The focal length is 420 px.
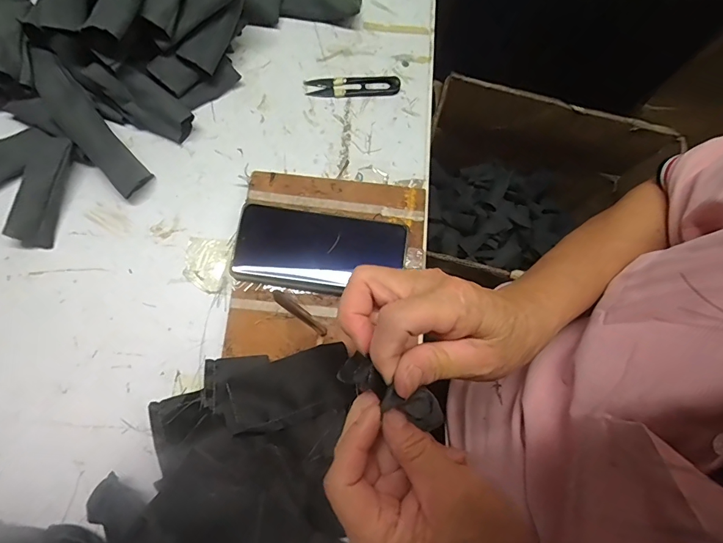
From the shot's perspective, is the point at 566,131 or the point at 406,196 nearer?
the point at 406,196

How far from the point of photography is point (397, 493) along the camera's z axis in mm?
212

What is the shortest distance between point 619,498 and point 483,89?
0.714 meters

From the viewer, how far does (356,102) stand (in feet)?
1.479

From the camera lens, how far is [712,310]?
0.213 m

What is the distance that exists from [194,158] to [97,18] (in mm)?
135

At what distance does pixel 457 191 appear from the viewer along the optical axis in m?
0.941

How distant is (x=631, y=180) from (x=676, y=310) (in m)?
0.788

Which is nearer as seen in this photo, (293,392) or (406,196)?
(293,392)

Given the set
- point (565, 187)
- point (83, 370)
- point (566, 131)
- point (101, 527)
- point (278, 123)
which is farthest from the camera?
point (565, 187)

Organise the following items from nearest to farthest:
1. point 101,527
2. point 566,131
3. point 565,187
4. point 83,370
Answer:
1. point 101,527
2. point 83,370
3. point 566,131
4. point 565,187

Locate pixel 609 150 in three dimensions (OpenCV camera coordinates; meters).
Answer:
(0.488, -0.237, 0.819)

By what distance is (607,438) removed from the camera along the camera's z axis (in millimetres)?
243

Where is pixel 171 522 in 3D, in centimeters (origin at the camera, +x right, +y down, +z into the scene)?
(-15.2, 20.2, 33.5)

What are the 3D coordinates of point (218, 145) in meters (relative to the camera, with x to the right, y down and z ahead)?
(-0.149, -0.131, 0.435)

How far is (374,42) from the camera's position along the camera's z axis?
1.522ft

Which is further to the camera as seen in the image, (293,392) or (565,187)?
(565,187)

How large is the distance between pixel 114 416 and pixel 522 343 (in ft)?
1.149

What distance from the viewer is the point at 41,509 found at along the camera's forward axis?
0.347m

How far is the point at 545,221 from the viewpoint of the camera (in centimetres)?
100.4

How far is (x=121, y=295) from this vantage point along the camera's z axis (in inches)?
15.65

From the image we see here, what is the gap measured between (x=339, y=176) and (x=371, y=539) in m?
0.330

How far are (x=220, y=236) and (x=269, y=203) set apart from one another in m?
0.061
